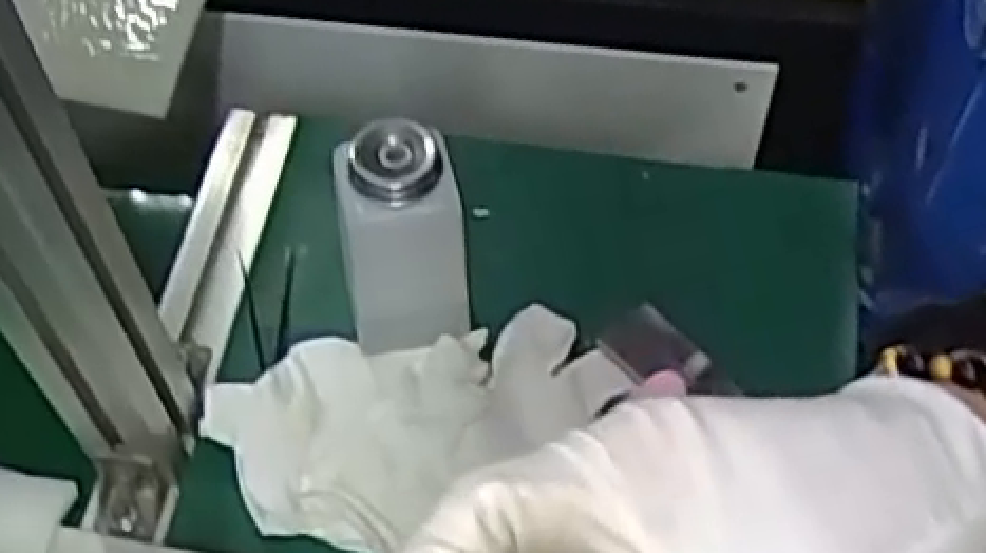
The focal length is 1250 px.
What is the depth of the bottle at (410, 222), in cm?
55.5
